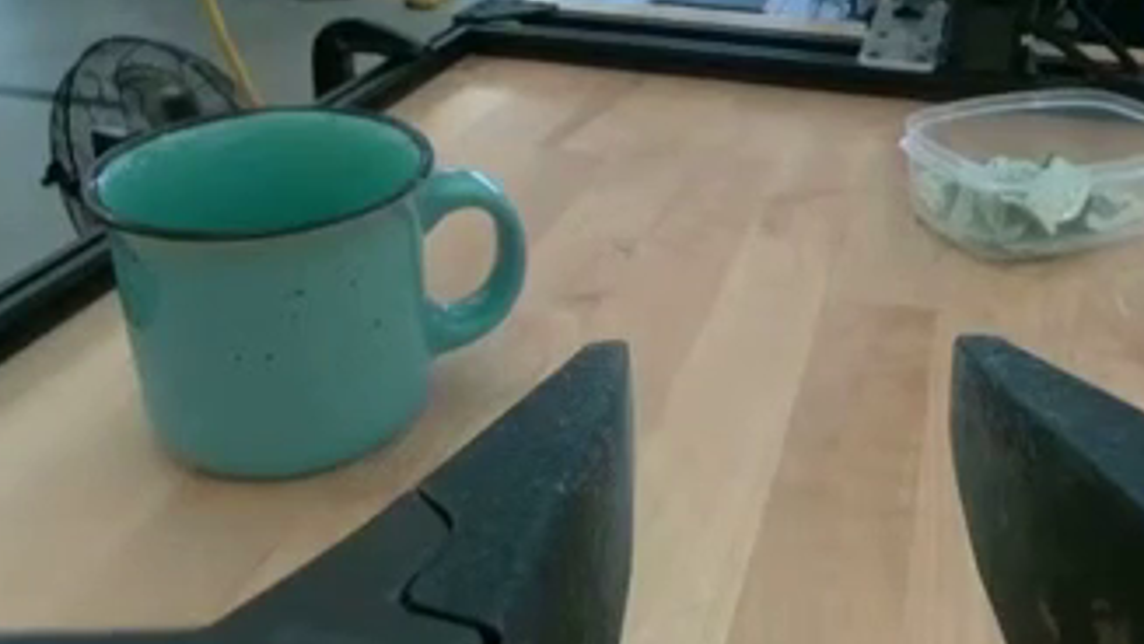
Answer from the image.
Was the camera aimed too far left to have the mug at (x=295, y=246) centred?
no
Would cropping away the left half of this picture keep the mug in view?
no
